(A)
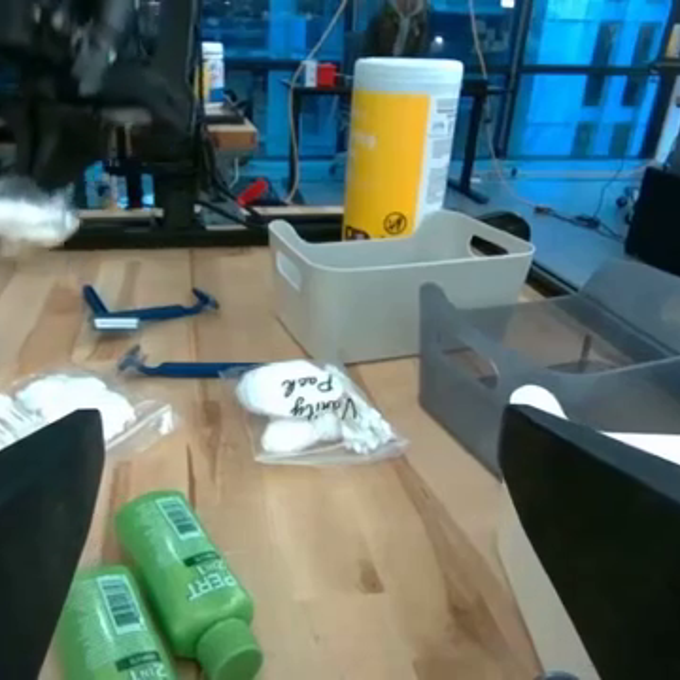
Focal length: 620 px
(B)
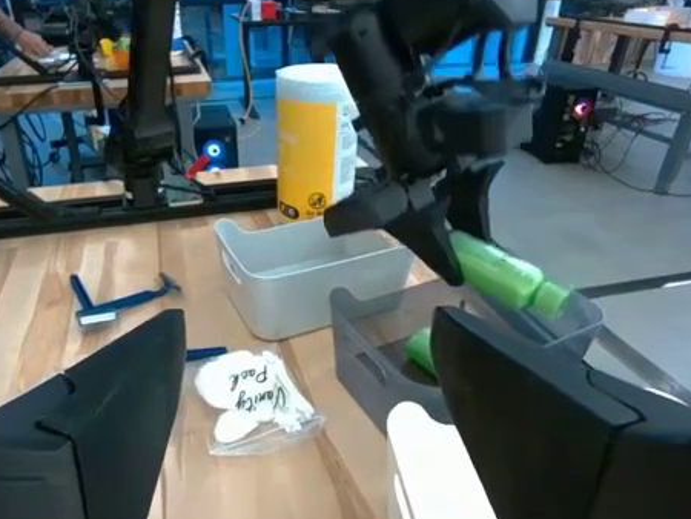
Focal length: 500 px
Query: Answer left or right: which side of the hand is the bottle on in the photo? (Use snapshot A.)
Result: left
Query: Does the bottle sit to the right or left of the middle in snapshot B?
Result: right
